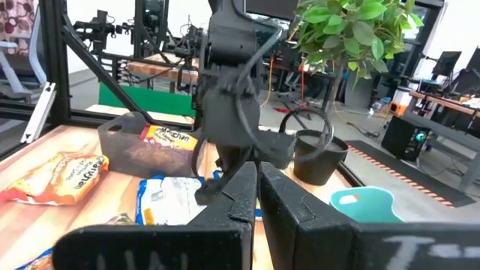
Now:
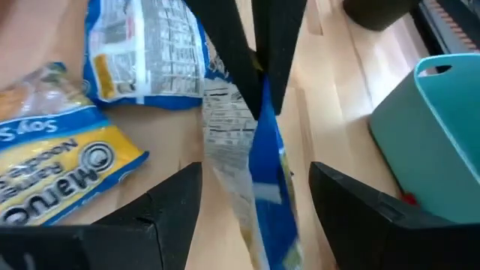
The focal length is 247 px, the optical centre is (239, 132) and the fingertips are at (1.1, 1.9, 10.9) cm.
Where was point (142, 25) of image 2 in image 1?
[172, 191]
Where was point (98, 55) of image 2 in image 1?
[146, 208]
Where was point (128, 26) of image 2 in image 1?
[164, 192]
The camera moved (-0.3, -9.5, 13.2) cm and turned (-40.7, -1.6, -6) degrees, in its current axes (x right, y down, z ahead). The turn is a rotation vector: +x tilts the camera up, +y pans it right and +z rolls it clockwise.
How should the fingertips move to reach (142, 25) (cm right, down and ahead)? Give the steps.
Match in image 1: (172, 191)
Lens distortion: small
Corrected for the turn = (172, 191) rotated by (40.7, 1.6, 6) degrees = (177, -3)
Parallax in x = 177 - 142 = 35 px
Pixels from centre = 177 - 239 = -62 px
Depth = (focal length × move right - pixels from centre × move ahead) / parallax = (247 × (-0.3) - (-62) × 13.2) / 35 = (-74.1 - (-818.4)) / 35 = 744.3 / 35 = 21.3 cm
Right of the camera = (x - centre x) × depth / focal length = (142 - 239) × 21.3 / 247 = -8.4 cm
Down from the camera = (y - centre y) × depth / focal length = (25 - 132) × 21.3 / 247 = -9.2 cm
From the fingertips = (right, down, depth) - fingertips = (-8.4, -9.2, 21.3) - (1.1, 1.9, 10.9) = (-9.5, -11.1, 10.4) cm
Between the fingers? no
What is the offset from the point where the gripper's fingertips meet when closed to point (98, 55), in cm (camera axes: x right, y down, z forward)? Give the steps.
Match in image 1: (146, 208)
Lens distortion: small
Corrected for the turn = (146, 208) rotated by (40.7, 1.6, 6) degrees = (151, 14)
Parallax in x = 151 - 98 = 53 px
Pixels from centre = 151 - 239 = -88 px
Depth = (focal length × move right - pixels from centre × move ahead) / parallax = (247 × (-0.3) - (-88) × 13.2) / 53 = (-74.1 - (-1161.6)) / 53 = 1087.5 / 53 = 20.5 cm
Right of the camera ≈ -11.8 cm
Down from the camera ≈ -6.6 cm
From the fingertips = (right, down, depth) - fingertips = (-11.8, -6.6, 20.5) - (1.1, 1.9, 10.9) = (-12.9, -8.5, 9.6) cm
Between the fingers? no
